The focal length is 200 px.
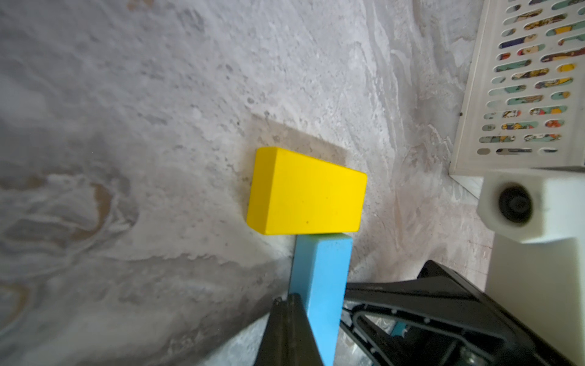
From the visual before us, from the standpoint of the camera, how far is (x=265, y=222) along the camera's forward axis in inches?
2.89

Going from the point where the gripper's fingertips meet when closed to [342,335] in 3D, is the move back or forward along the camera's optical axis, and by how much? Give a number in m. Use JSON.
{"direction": "forward", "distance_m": 0.044}

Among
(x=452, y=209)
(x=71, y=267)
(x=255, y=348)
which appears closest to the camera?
(x=71, y=267)

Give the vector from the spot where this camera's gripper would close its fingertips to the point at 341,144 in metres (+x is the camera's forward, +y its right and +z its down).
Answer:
(0.019, 0.030, -0.072)

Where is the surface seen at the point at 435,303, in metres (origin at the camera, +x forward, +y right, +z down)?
(0.108, 0.078, 0.057)

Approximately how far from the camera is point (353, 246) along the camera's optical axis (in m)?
0.135

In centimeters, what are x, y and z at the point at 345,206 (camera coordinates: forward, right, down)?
(9.8, 2.7, 0.9)

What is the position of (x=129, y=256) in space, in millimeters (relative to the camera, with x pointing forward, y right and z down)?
(61, -47, 20)

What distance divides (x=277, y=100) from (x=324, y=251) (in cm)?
6.4

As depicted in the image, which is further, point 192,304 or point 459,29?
point 459,29

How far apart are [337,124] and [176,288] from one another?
10.0cm

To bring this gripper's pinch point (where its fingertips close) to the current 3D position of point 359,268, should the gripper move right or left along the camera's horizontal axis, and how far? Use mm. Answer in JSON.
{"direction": "right", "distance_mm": 51}

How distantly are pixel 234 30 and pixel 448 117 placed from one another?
0.758 ft

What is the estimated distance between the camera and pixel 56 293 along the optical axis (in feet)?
0.173

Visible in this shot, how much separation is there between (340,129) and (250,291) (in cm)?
8.8

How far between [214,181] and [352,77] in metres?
0.092

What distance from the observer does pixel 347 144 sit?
0.384 feet

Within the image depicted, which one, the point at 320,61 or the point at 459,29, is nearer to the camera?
the point at 320,61

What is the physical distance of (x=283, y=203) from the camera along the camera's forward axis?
0.076m

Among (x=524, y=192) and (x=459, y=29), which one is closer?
(x=524, y=192)

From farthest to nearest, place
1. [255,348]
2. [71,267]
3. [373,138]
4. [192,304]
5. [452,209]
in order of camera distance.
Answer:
1. [452,209]
2. [373,138]
3. [255,348]
4. [192,304]
5. [71,267]

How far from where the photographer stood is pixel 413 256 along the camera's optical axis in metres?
0.202

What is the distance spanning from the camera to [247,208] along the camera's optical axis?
83mm

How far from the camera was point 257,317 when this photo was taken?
9.4 cm

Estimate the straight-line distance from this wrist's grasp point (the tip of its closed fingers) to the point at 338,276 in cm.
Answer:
2.6

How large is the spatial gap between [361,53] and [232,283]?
0.422ft

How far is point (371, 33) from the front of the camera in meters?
0.118
